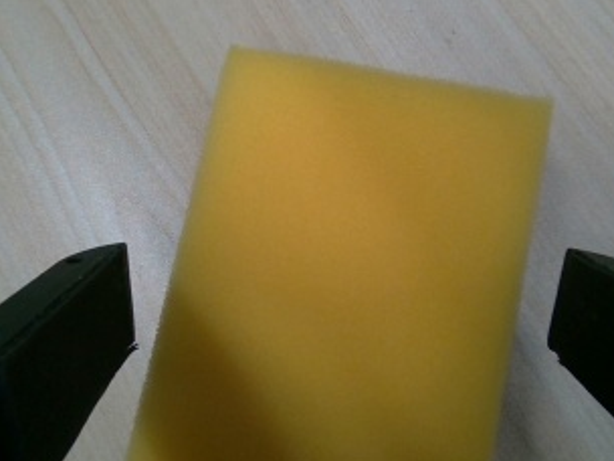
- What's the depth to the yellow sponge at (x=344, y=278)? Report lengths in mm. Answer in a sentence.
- Measured from the camera, the yellow sponge at (x=344, y=278) is 93 millimeters away.
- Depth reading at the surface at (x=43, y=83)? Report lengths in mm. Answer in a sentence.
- In camera coordinates, the surface at (x=43, y=83) has a depth of 131 millimeters.
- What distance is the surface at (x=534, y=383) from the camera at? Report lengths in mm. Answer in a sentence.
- The camera is separated from the surface at (x=534, y=383) by 114 millimeters.
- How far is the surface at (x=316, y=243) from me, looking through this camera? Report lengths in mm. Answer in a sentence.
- Looking through the camera, the surface at (x=316, y=243) is about 94 millimeters away.
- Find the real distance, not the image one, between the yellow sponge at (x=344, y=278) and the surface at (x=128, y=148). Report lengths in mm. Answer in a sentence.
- The direct distance between the yellow sponge at (x=344, y=278) and the surface at (x=128, y=148) works out to 77 millimeters.
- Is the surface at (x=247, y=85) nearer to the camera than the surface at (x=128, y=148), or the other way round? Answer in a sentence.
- Comparing how far the surface at (x=128, y=148) and the surface at (x=247, y=85) are from the camera, the nearer is the surface at (x=247, y=85).
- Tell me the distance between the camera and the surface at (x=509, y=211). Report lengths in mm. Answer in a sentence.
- Judging by eye, the surface at (x=509, y=211) is 93 millimeters from the camera.
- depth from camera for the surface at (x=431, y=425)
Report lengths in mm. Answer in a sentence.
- Judging by eye, the surface at (x=431, y=425) is 89 millimeters from the camera.
